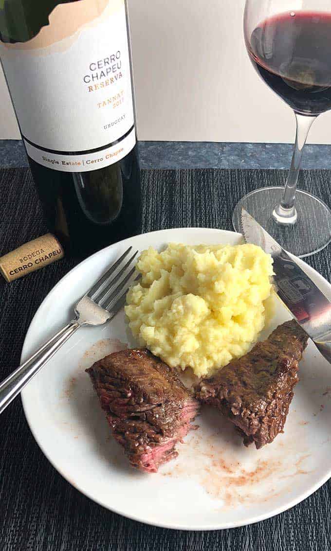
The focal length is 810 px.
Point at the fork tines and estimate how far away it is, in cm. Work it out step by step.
Pixel: (114, 282)
Endpoints: (99, 305), (136, 251)
Span in the image = √((136 - 99)² + (305 - 251)²) = 65 px
Real span ≈ 4.5 cm
Depth = focal length × real span / span in the image = 810 × 4.5 / 65 = 56.1 cm
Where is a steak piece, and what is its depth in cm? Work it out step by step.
Pixel: (259, 385)
Endpoints: (234, 423), (298, 326)
Span in the image = √((298 - 234)² + (423 - 326)²) = 116 px
Real span ≈ 7.1 cm
Depth = focal length × real span / span in the image = 810 × 7.1 / 116 = 49.6 cm
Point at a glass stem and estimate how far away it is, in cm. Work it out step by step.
Pixel: (290, 189)
Endpoints: (284, 224), (305, 115)
Span in the image = √((305 - 284)² + (224 - 115)²) = 111 px
Real span ≈ 8.6 cm
Depth = focal length × real span / span in the image = 810 × 8.6 / 111 = 62.8 cm
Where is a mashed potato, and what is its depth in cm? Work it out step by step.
Pixel: (200, 303)
Endpoints: (131, 328), (272, 274)
Span in the image = √((272 - 131)² + (328 - 274)²) = 151 px
Real span ≈ 9.6 cm
Depth = focal length × real span / span in the image = 810 × 9.6 / 151 = 51.5 cm
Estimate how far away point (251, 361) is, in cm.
50.4
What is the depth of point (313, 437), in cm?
48.1
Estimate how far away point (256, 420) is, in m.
0.469
